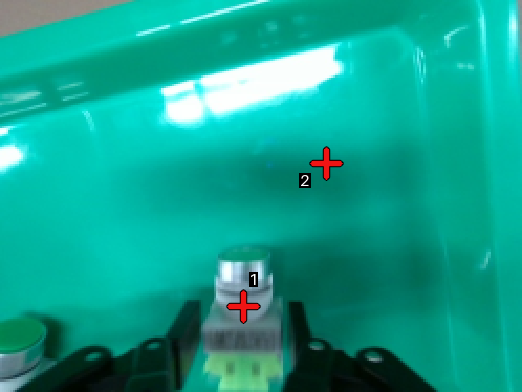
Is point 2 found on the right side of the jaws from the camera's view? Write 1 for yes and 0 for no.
1
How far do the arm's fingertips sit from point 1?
Estimated at 0.032 m.
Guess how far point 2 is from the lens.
Roughly 0.151 m.
